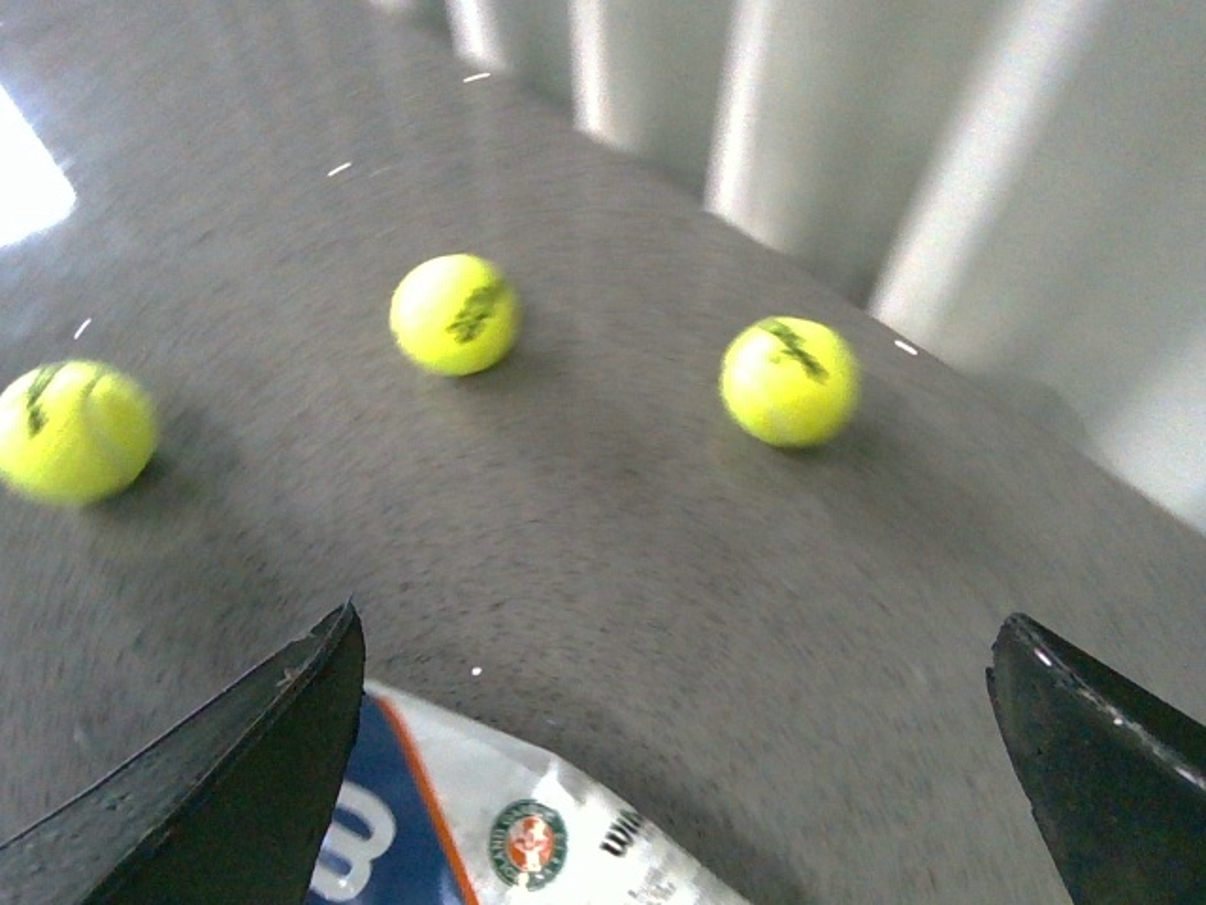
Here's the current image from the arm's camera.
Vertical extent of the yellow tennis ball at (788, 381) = 6.6 centimetres
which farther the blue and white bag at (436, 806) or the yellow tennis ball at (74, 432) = the yellow tennis ball
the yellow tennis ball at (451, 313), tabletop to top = 6.2 centimetres
